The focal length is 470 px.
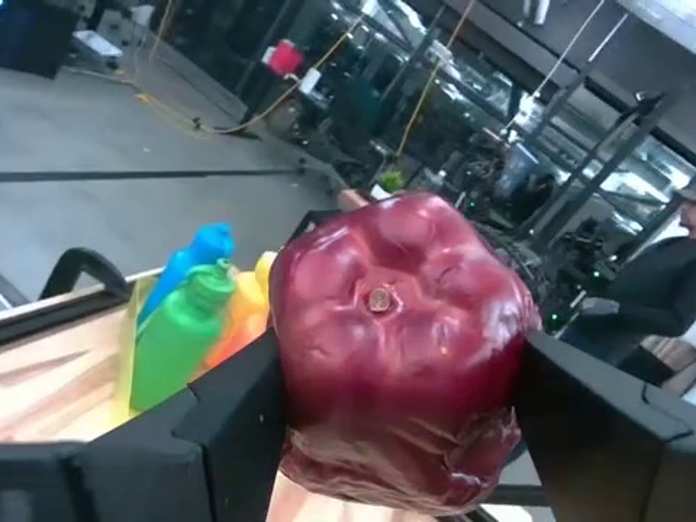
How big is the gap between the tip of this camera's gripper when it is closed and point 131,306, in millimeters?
594

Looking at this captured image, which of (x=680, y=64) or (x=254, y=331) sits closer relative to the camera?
(x=254, y=331)

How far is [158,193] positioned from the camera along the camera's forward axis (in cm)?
292.5

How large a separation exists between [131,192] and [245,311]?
2.48 metres

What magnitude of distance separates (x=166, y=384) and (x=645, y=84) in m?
5.15

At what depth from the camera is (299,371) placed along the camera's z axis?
0.285ft

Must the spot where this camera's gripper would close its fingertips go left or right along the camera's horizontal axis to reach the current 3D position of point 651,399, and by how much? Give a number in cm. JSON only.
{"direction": "right", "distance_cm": 3.2}

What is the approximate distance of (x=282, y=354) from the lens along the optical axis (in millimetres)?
92

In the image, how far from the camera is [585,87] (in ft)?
14.32

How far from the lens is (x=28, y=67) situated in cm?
314.9

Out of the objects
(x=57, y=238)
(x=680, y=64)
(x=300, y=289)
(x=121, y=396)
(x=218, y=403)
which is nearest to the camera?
(x=218, y=403)

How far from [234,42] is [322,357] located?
5494 mm

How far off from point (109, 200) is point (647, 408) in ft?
9.25

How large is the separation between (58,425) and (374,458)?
0.50 metres

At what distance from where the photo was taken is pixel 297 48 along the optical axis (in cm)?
462.7

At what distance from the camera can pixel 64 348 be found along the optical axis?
21.55 inches

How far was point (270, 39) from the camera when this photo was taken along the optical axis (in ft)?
15.85

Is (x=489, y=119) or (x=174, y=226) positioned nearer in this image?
(x=174, y=226)

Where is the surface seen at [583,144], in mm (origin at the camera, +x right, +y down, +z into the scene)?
(2243, -1110, 4391)

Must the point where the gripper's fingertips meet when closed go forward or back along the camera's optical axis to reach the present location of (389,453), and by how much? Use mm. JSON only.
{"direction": "back", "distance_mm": 22}

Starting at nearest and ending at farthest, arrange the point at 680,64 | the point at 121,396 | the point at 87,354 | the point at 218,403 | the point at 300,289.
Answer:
the point at 218,403
the point at 300,289
the point at 121,396
the point at 87,354
the point at 680,64

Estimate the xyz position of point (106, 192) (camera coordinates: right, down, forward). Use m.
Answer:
(-1.320, -0.376, 2.604)

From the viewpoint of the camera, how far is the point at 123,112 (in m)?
3.58

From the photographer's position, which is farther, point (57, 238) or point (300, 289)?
point (57, 238)

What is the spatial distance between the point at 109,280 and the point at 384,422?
2.124 feet

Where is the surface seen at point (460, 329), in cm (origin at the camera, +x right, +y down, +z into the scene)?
(2.0, 1.2, 8.3)

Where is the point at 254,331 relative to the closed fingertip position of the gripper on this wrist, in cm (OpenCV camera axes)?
(-12.2, 6.1, 43.9)
